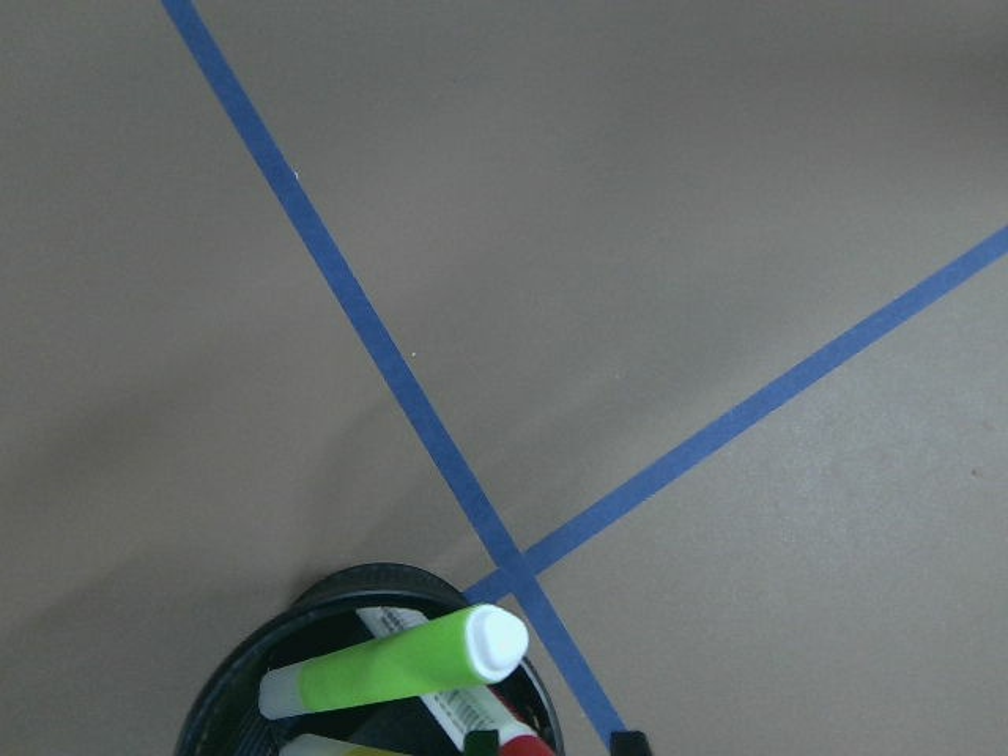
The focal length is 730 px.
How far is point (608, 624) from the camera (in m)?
0.276
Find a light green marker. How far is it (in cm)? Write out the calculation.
Position in the image: (470, 646)
Endpoints: (387, 636), (398, 698)
Size in the image = sqrt((398 - 387)^2 + (698 - 636)^2) = 63 px
Physical size: about 1.4 cm
Distance from the camera = focal length * physical size / size in the image = 730 * 1.4 / 63 = 16.2 cm
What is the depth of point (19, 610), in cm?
24.5
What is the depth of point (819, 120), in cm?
31.8
